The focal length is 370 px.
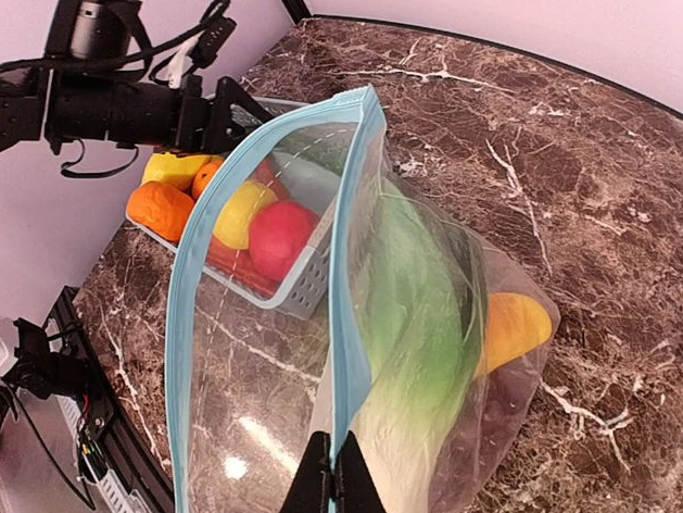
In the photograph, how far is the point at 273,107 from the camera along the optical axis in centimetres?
42.4

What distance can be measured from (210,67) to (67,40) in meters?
0.447

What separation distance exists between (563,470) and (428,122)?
0.395 m

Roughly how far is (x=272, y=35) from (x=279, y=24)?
0.030m

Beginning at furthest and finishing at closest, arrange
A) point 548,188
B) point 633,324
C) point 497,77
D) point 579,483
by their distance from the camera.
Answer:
point 497,77 > point 548,188 > point 633,324 > point 579,483

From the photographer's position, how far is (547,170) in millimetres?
346

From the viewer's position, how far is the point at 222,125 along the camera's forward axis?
0.911ft

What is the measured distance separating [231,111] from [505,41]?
0.420 meters

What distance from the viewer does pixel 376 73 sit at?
1.606ft

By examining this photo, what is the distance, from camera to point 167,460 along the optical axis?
36.0 centimetres

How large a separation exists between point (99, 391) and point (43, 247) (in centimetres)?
28.9

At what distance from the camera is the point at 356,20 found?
57.8cm

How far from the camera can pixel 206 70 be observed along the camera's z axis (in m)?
0.594

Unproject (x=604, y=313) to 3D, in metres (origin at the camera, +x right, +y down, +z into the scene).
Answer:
(0.236, 0.051, 0.275)

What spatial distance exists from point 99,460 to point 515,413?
0.523 m

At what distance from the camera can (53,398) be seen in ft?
1.543

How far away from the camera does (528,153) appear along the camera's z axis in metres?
0.361

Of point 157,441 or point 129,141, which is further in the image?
point 157,441

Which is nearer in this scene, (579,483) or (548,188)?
(579,483)

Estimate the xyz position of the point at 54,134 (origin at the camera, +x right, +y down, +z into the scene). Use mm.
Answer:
(-233, -100, 229)

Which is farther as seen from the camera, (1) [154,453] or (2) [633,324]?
(1) [154,453]

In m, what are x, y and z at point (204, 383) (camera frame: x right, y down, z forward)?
(-0.156, 0.145, 0.389)

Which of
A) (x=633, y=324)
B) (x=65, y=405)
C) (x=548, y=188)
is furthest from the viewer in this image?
(x=65, y=405)
